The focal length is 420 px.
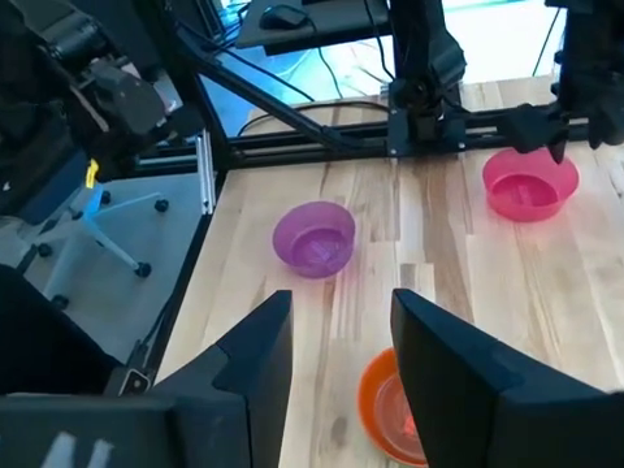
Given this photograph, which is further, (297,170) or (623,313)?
(297,170)

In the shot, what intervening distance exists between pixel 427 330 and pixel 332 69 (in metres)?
0.950

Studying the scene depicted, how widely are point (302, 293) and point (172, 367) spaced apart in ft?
0.657

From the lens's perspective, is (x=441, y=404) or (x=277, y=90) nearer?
(x=441, y=404)

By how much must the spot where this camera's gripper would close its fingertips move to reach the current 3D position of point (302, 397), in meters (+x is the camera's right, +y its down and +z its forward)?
(-0.021, 0.174, 0.386)

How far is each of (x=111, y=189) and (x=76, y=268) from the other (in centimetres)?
52.6

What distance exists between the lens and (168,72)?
25.10 inches

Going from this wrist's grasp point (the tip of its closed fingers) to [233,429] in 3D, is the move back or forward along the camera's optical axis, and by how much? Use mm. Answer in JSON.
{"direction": "back", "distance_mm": 58}

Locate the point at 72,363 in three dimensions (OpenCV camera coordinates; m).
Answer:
(-0.615, 0.331, 1.061)

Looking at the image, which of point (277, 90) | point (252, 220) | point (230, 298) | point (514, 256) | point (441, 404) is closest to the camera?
point (441, 404)

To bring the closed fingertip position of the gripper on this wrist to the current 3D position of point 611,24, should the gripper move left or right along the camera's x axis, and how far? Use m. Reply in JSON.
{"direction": "right", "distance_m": 0.282}

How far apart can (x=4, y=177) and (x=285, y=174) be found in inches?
49.33

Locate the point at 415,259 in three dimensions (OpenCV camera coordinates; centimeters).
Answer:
(14.3, 3.5, 58.4)

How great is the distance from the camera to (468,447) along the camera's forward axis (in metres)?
0.067

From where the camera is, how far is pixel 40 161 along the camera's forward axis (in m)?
1.472

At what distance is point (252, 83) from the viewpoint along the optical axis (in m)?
0.663

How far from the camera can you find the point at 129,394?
19.84 inches

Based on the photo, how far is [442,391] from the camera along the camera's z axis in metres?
0.075

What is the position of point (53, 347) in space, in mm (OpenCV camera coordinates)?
(-624, 275, 1000)

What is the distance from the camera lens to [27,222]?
1.433m

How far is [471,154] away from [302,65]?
0.491m

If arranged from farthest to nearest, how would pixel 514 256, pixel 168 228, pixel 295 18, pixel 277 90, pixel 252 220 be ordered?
pixel 168 228
pixel 295 18
pixel 277 90
pixel 252 220
pixel 514 256

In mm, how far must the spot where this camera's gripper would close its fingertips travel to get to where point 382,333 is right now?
436

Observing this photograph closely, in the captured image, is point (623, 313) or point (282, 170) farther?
point (282, 170)

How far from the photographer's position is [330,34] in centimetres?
95.9

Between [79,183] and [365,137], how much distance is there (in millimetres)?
1307

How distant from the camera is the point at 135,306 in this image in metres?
1.699
